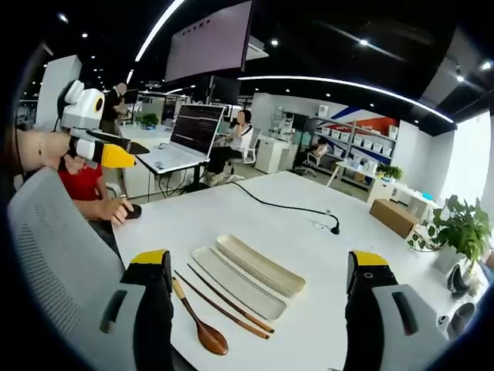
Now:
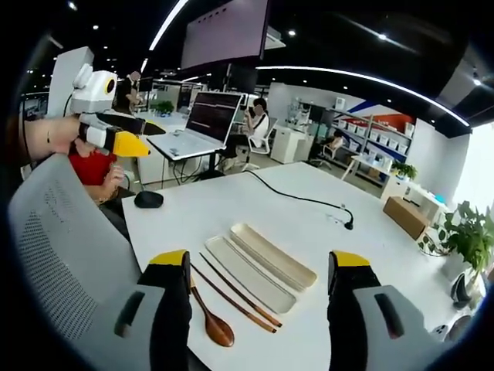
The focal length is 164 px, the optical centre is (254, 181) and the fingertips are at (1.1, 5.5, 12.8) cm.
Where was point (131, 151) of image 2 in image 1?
[118, 163]
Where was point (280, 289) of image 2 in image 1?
[269, 296]
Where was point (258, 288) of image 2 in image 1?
[247, 296]
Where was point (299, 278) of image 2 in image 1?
[288, 284]
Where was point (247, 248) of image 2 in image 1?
[234, 258]
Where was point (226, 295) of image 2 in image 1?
[216, 304]
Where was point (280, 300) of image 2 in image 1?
[270, 306]
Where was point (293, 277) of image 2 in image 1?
[281, 283]
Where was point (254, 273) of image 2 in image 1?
[242, 282]
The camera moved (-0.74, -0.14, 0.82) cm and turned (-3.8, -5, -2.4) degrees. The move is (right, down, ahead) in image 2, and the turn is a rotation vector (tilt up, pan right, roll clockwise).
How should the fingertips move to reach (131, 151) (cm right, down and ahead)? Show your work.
In image 1: (118, 163)
Lens distortion: too large to triangulate
Depth by eye ≈ 15.1 cm
Right of the camera ≈ -14.6 cm
Down from the camera ≈ -3.4 cm
Offset = (right, down, depth) - fingertips = (-14.6, -3.4, 15.1) - (1.1, 5.5, 12.8) = (-15.7, -8.9, 2.3) cm
Is that point where the fingertips would close? no
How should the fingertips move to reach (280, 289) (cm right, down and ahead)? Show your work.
In image 1: (269, 296)
Lens distortion: too large to triangulate
Depth by eye ≈ 27.8 cm
Right of the camera ≈ 5.3 cm
Down from the camera ≈ 22.2 cm
Offset = (right, down, depth) - fingertips = (5.3, 22.2, 27.8) - (1.1, 5.5, 12.8) = (4.2, 16.7, 15.0) cm
Is that point where the fingertips would close? no
